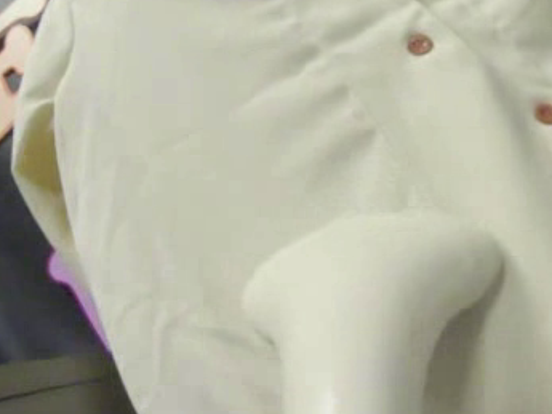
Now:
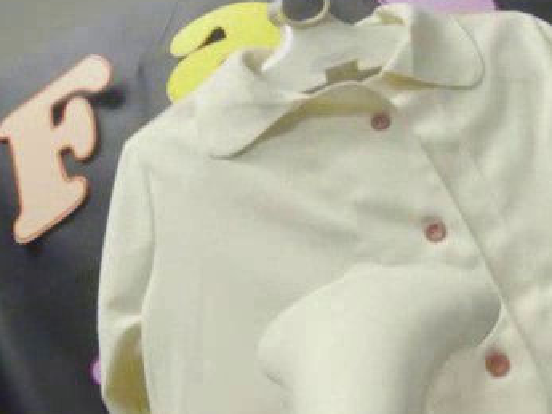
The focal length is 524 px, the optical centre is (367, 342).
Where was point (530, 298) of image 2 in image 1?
[443, 7]
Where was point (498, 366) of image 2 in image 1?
[419, 57]
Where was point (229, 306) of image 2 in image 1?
[140, 65]
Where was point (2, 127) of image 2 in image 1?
out of view
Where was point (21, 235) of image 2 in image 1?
out of view
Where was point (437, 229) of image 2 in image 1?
out of view
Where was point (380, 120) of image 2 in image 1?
out of view
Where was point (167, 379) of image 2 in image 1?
[78, 145]
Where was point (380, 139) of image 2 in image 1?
out of view
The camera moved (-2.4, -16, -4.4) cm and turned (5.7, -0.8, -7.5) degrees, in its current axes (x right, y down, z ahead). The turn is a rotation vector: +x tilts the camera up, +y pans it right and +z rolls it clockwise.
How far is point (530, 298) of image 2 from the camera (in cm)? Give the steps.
Match in image 1: (443, 7)
Lens distortion: too large to triangulate
Estimated depth ≈ 30.8 cm
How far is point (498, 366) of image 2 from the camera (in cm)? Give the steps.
Match in image 1: (419, 57)
Lens distortion: too large to triangulate
Estimated depth ≈ 29.8 cm
